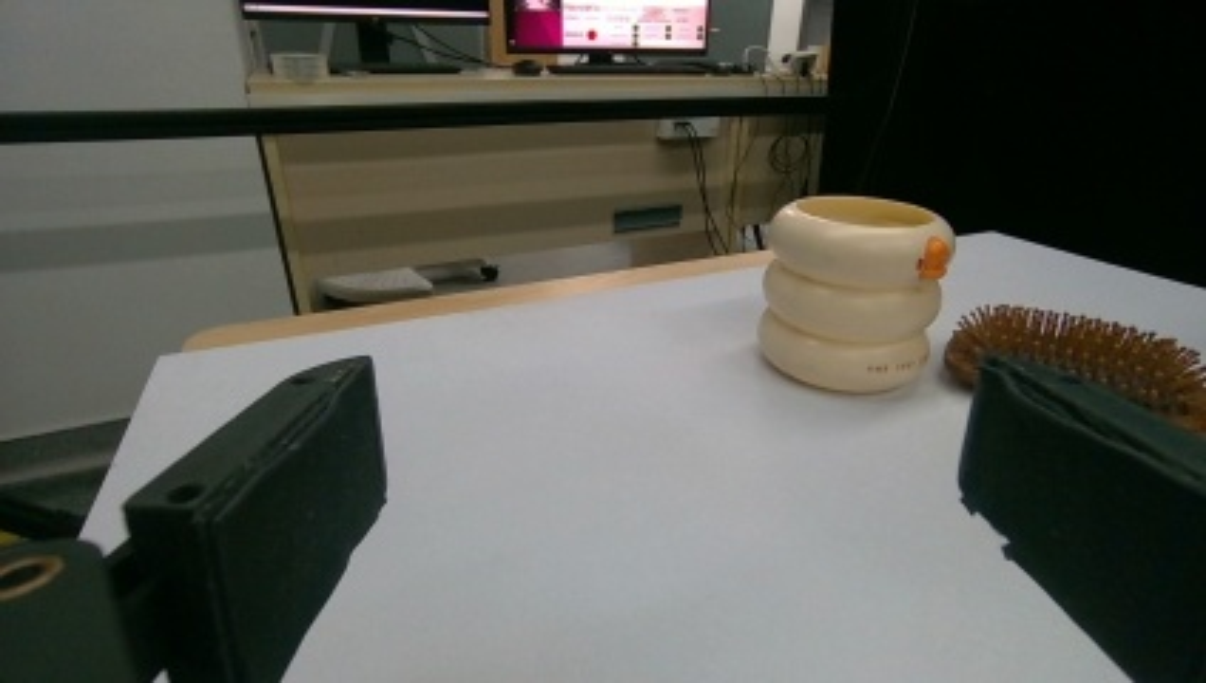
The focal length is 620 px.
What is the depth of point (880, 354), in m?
0.349
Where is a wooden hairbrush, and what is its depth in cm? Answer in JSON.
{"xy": [1136, 362], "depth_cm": 34.3}
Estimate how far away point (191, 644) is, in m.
0.059
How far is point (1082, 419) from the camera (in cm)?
7.0
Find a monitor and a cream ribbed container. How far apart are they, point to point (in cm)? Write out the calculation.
Monitor: pixel (595, 29), depth ≈ 174.8 cm
Cream ribbed container: pixel (866, 249), depth ≈ 32.5 cm
Offset in the image plane ≈ 85.3 cm
Depth offset = 174.8 - 32.5 = 142.3 cm
Total distance = √(offset in the image plane² + depth offset²) = √(85.3² + 142.3²) = 165.9 cm
